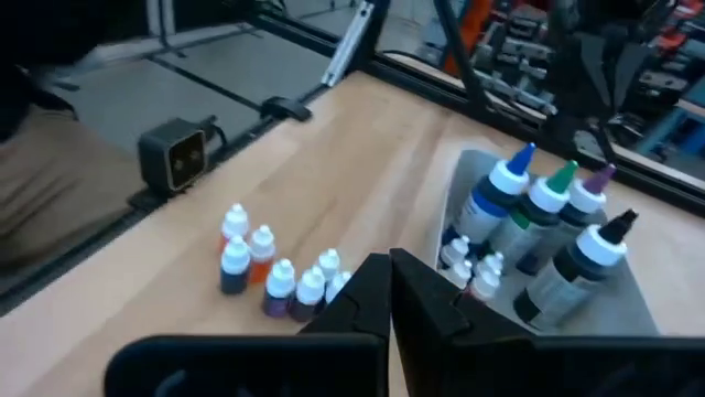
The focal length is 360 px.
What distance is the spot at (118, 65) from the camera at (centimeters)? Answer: Around 193.9 centimeters.
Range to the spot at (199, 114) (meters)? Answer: About 1.792 meters.
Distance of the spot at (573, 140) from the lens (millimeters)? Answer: Estimated at 579 millimeters.
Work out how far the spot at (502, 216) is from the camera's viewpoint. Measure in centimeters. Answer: Maybe 29.4 centimeters.
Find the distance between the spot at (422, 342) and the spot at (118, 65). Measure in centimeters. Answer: Around 240.5 centimeters.
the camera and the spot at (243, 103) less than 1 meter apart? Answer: No
